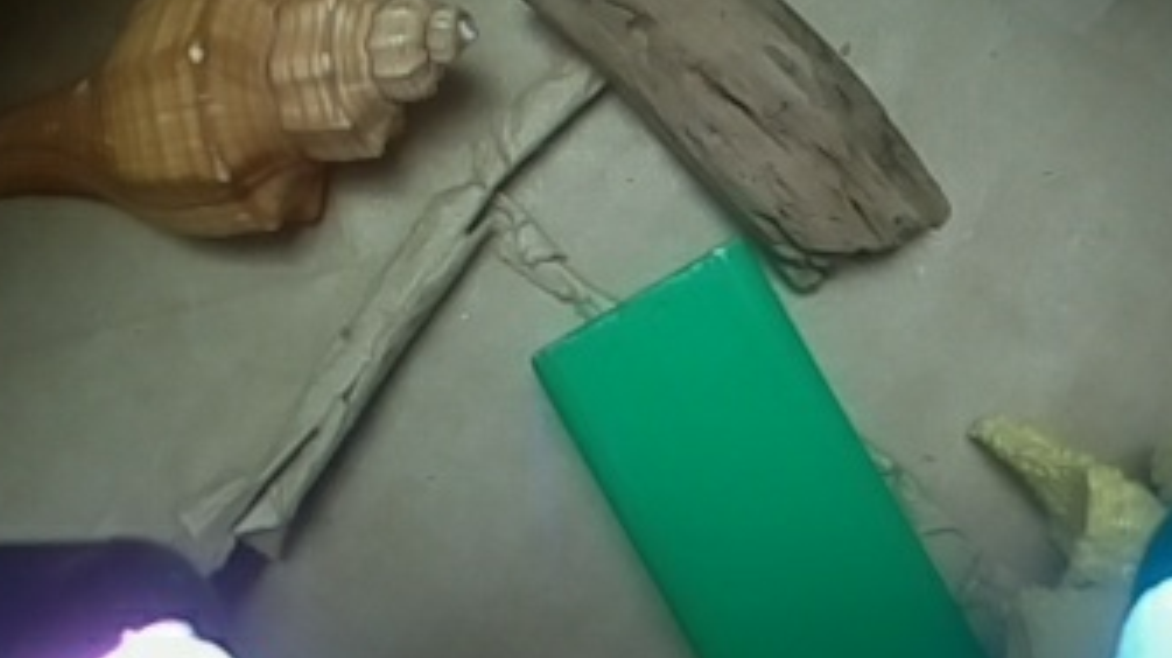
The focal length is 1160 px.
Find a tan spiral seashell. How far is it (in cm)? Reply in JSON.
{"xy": [267, 68], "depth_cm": 12.6}
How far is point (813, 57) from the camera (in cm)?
13.4
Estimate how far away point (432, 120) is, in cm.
14.9
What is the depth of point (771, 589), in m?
0.13
